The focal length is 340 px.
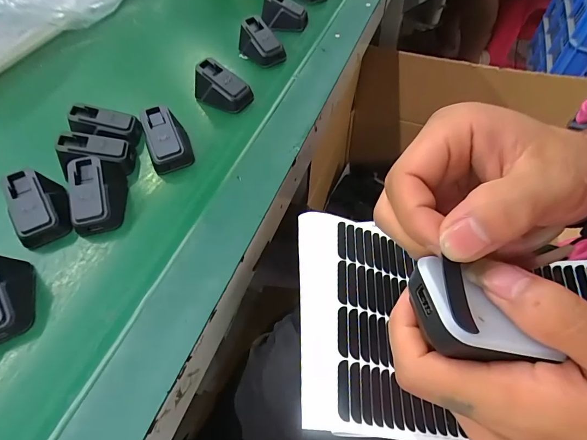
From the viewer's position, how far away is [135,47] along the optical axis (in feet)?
2.307

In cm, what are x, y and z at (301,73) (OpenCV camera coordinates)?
(1.1, -19.4, 45.2)

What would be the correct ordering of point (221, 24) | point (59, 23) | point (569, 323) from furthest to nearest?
point (221, 24)
point (59, 23)
point (569, 323)

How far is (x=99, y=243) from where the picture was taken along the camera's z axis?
319mm

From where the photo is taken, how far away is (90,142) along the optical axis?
1.172ft

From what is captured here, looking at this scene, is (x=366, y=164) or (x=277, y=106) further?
(x=366, y=164)

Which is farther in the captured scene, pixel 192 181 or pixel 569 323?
pixel 192 181

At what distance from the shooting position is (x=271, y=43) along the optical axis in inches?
18.11

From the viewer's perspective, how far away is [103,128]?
37.6cm

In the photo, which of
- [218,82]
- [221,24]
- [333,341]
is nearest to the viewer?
[333,341]

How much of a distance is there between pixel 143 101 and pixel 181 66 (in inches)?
4.64

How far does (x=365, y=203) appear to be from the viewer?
0.923m

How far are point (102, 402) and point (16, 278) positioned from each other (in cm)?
13.6

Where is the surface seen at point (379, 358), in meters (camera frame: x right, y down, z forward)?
(0.064, 0.103, 0.251)

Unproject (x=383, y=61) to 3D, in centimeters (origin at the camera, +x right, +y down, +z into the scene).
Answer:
(21.3, -37.4, 80.3)

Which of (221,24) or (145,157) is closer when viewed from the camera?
(145,157)

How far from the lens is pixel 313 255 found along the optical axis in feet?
0.937

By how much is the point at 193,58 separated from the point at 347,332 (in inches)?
29.67

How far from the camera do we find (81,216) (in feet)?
1.026

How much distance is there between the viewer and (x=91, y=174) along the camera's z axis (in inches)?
12.94

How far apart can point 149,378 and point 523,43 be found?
1.624 metres

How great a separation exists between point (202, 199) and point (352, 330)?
195 millimetres

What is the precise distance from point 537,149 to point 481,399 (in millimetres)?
106
